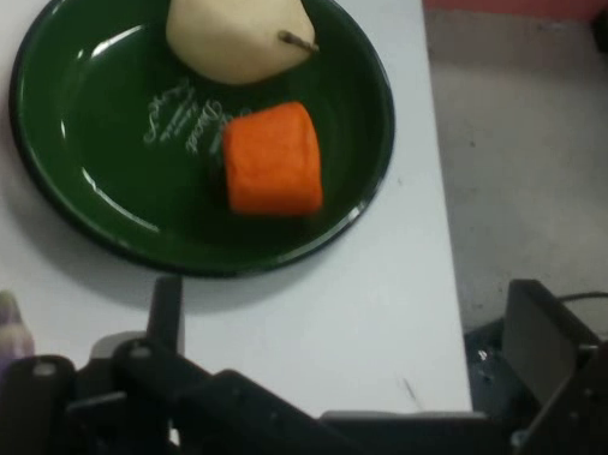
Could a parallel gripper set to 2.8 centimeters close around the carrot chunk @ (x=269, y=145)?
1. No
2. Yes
1.

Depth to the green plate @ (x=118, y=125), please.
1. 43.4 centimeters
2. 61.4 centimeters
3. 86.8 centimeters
1.

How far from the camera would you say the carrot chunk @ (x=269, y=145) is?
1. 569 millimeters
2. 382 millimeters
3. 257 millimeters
2.

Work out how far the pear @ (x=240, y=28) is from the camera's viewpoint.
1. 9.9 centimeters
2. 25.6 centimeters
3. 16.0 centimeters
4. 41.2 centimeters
4.

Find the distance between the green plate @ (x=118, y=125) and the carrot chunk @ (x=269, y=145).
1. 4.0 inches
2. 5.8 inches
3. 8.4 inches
1.

